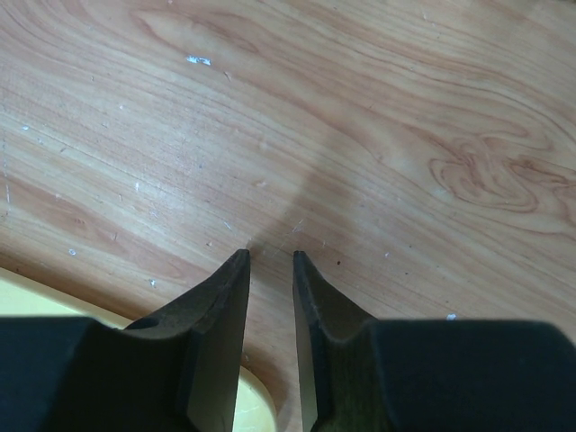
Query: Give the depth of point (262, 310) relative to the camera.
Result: 15.9 cm.
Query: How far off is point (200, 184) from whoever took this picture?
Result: 14.6 cm.
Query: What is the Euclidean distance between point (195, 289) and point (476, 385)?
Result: 8.1 cm.
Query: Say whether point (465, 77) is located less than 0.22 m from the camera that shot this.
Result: Yep.
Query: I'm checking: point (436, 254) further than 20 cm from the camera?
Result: Nope.
